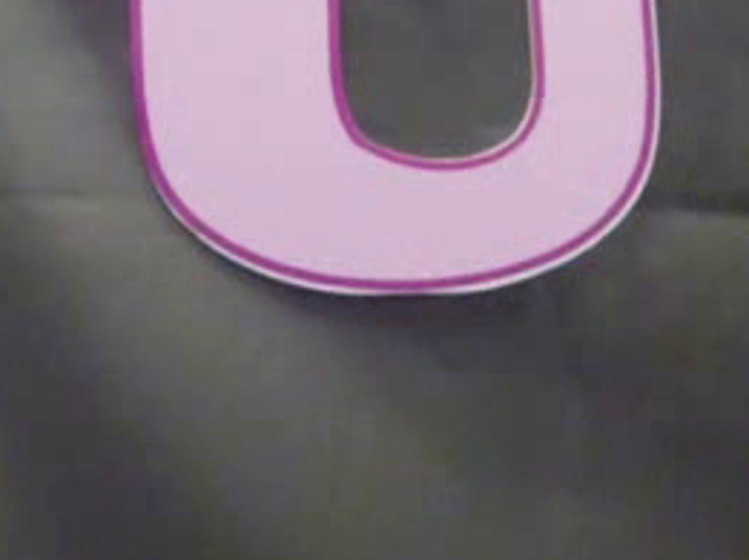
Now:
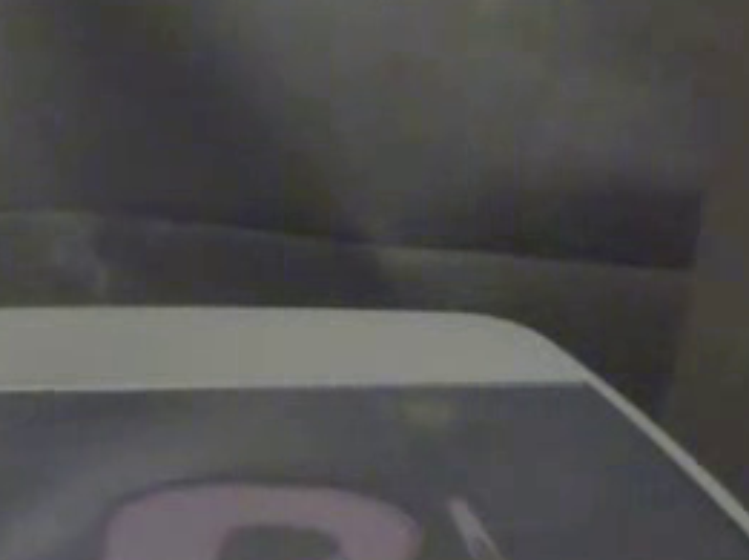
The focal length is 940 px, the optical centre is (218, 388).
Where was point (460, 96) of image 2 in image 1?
out of view
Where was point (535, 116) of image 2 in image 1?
out of view
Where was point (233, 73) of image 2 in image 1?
out of view
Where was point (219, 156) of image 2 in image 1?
out of view
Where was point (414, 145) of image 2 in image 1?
out of view
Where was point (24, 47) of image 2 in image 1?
out of view
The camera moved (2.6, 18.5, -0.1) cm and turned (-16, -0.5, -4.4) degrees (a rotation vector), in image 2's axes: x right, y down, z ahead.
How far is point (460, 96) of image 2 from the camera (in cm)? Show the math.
Same point in image 1: out of view, so can't triangulate
Estimated depth ≈ 42.3 cm
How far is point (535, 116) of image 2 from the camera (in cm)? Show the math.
Same point in image 1: out of view, so can't triangulate
Estimated depth ≈ 43.1 cm
